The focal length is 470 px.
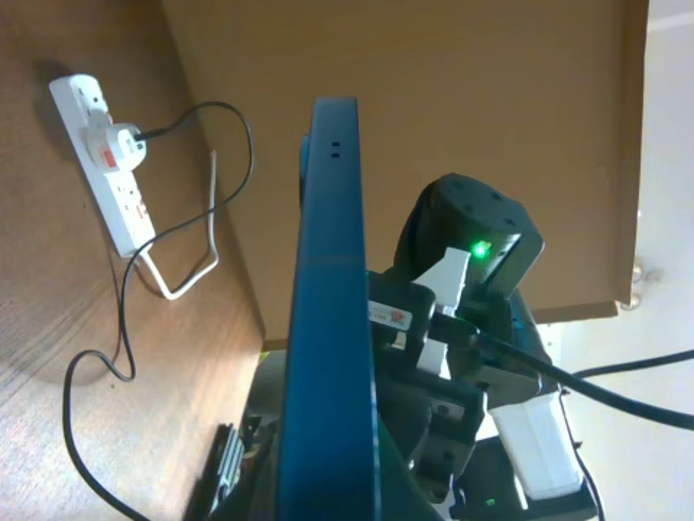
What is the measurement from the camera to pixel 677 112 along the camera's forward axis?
2320mm

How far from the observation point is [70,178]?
0.485 m

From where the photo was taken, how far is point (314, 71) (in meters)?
0.827

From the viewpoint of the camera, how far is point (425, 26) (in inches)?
30.90

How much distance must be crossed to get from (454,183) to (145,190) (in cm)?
49.7

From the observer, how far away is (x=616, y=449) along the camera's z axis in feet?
10.421

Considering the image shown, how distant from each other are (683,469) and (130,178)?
13.041ft

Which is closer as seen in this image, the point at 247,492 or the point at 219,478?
the point at 247,492

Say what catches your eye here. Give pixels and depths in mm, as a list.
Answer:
- socket (88, 100): 499 mm

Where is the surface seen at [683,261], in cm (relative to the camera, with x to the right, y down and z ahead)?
(189.5, 0.4, 264.8)

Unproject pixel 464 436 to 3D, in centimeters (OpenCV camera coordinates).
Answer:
(6.1, 9.2, 24.5)

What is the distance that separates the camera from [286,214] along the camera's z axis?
948mm

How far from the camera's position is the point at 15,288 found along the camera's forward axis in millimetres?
390

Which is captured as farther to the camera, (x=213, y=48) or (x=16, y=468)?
(x=213, y=48)

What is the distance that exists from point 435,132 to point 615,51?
0.316m

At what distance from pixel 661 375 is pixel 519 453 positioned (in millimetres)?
3207

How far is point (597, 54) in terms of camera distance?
2.571 feet

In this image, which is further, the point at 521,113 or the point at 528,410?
the point at 521,113
